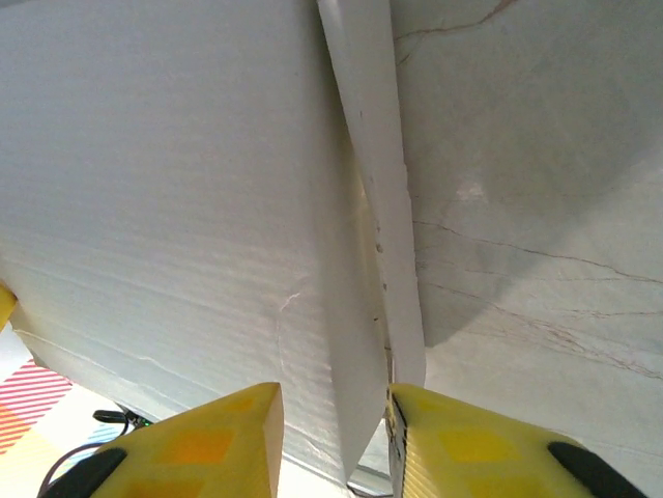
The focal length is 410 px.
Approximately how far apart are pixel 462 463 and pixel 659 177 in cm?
7.0

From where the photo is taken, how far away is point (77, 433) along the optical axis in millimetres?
681

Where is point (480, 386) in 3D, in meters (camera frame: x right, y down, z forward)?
(0.058, 0.051, 0.153)

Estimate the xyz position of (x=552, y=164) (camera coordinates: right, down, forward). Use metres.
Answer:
(0.051, -0.019, 0.091)

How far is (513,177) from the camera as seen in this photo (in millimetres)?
97

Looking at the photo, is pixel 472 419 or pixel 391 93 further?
pixel 391 93

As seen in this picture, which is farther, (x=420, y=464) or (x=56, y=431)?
(x=56, y=431)

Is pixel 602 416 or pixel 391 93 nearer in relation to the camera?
pixel 391 93

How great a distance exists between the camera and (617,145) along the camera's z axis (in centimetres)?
8.2

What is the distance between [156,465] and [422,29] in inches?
3.74

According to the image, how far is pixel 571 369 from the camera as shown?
12.6 centimetres

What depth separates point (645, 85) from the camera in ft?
0.24

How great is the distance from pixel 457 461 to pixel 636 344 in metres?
0.08

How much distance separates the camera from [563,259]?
104mm

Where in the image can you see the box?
[155,208]

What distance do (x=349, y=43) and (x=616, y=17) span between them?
4.8 cm

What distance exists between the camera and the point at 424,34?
0.09 m

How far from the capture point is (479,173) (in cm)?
10.0
